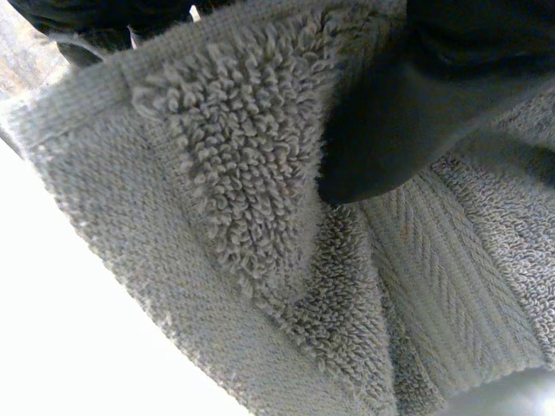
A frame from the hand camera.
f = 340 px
**Question:** Farther one, the spot at pixel (x=27, y=44) or the spot at pixel (x=114, y=366)?
**Answer:** The spot at pixel (x=27, y=44)

**Question:** Camera distance of the spot at pixel (x=67, y=367) in cm? Round it.
**Answer:** ~42 cm

**Question:** For this image, determine the depth of the spot at pixel (x=146, y=396). Answer in cm. Round it.
**Answer:** ~33 cm

**Question:** The spot at pixel (x=91, y=393) is how far from the camera in cm? Round it.
**Answer:** ~38 cm

**Question:** does the spot at pixel (x=39, y=393) exceed 66 cm in distance from the camera
Reply YES or NO.
**Answer:** NO

**Question:** distance from camera to the spot at pixel (x=83, y=372) in cm? Round it.
**Answer:** ~41 cm

**Question:** I want to know how far the spot at pixel (x=146, y=396) is from the spot at pixel (x=91, y=393). Answer in cm. Round it.
**Answer:** ~10 cm

